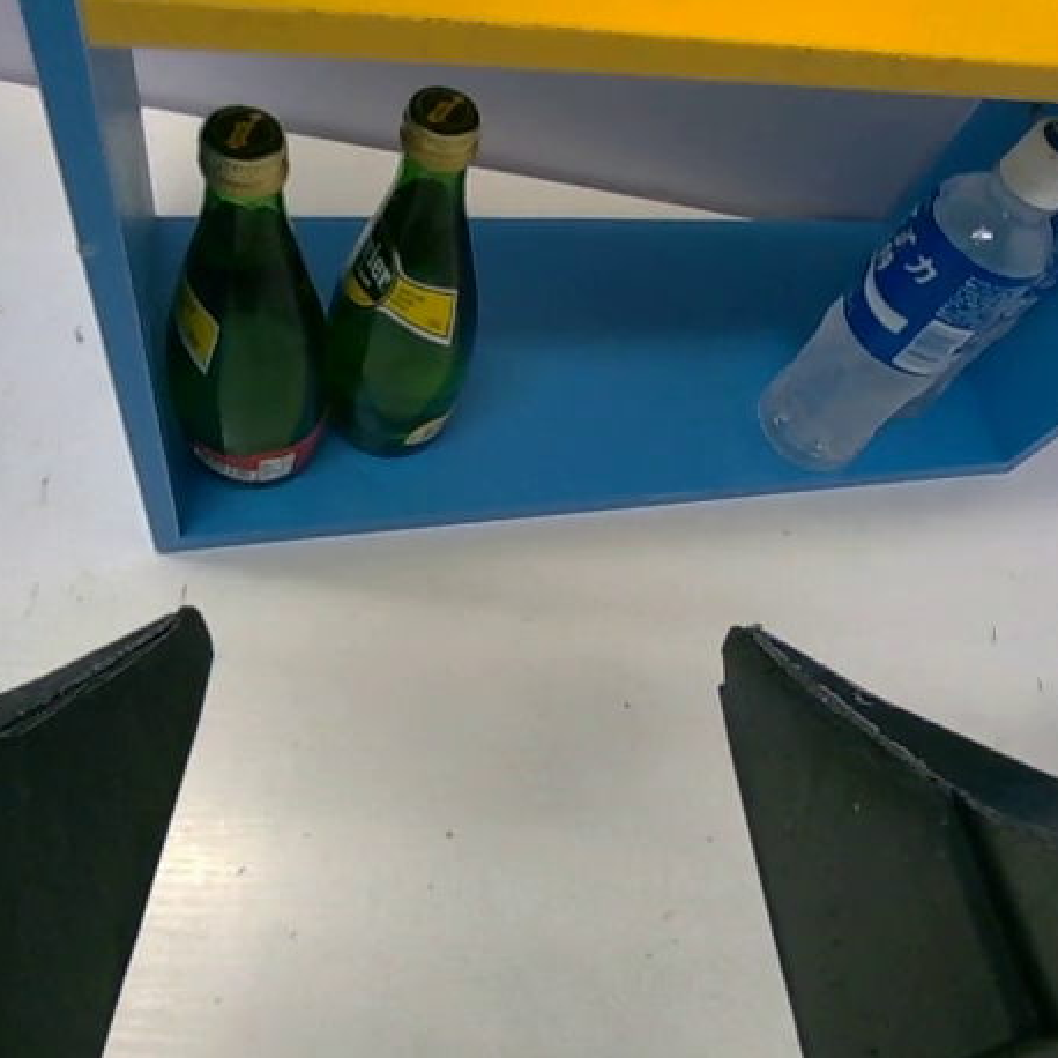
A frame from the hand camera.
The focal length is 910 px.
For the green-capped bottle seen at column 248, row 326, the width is 2.1 inches.
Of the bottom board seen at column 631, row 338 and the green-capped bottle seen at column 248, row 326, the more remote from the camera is the bottom board.
